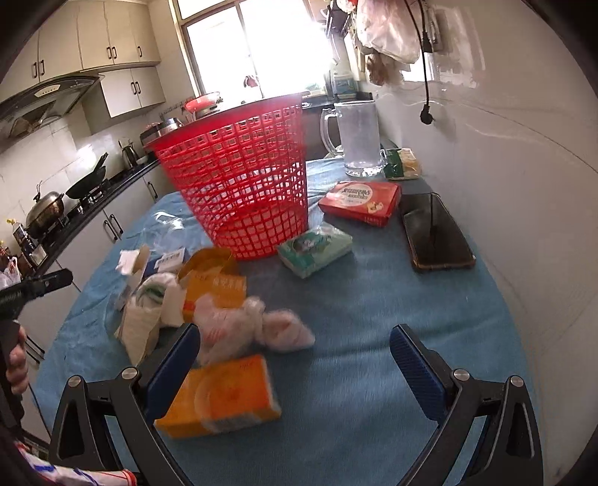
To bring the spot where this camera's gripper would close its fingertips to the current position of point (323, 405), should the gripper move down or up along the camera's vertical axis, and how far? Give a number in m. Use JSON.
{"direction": "down", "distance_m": 0.072}

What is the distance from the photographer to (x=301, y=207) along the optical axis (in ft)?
0.937

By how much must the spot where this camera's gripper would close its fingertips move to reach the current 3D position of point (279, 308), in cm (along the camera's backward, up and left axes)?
(-9.7, -1.3, 1.7)

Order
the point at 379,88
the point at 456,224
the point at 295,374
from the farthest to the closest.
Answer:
the point at 379,88, the point at 456,224, the point at 295,374

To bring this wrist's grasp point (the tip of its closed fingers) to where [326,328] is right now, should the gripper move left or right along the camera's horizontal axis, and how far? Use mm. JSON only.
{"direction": "right", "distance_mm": 27}

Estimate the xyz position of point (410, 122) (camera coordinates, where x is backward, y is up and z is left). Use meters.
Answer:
(-0.622, 0.473, -0.403)

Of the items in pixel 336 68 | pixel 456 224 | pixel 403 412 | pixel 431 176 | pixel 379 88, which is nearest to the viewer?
pixel 403 412

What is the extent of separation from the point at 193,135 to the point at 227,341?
0.576ft

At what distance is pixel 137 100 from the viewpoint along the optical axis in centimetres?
119.3

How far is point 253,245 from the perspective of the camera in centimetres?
27.5

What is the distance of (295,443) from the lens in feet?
0.407

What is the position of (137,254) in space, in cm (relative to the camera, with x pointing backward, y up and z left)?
(-24.6, 0.4, 20.4)

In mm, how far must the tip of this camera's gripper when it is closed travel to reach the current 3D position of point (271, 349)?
71

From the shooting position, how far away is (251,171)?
0.208 meters

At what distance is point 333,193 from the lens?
33.6 centimetres

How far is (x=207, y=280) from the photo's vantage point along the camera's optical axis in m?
0.212

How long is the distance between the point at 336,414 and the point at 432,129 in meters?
0.682

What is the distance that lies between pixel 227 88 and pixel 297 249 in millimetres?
2060

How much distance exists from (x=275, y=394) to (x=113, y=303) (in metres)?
0.314

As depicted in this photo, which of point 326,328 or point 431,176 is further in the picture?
point 431,176

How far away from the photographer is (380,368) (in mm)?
156

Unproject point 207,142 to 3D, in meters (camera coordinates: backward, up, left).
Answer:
(-0.173, 0.102, 0.076)

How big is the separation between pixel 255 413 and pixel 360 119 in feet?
1.464

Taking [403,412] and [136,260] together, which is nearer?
[403,412]

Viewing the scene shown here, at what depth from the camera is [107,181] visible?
1030mm

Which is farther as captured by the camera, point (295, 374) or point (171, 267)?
point (171, 267)

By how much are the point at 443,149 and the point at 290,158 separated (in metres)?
0.484
